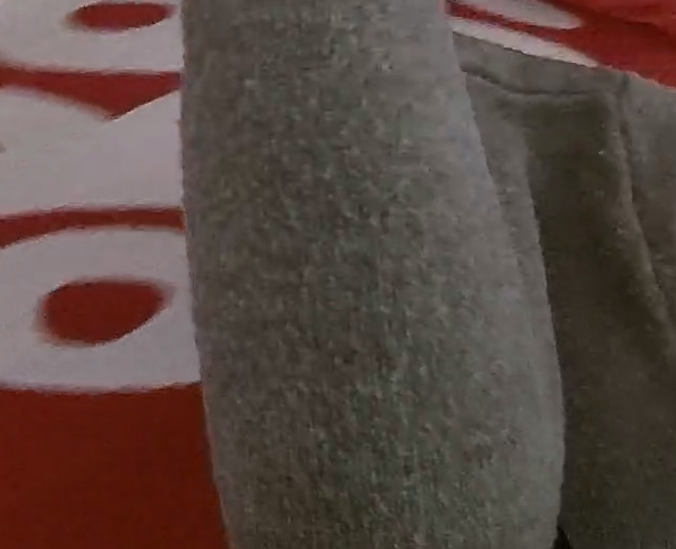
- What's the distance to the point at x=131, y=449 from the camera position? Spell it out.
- twenty-two centimetres
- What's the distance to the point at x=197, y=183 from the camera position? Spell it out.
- nine centimetres
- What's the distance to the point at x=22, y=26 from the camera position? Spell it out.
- twenty-seven centimetres
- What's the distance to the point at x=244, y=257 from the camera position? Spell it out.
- nine centimetres
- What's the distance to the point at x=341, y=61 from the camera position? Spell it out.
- nine centimetres
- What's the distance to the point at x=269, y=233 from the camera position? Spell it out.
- nine centimetres
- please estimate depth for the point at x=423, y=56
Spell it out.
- nine centimetres
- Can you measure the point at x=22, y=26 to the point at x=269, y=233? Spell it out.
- twenty-six centimetres
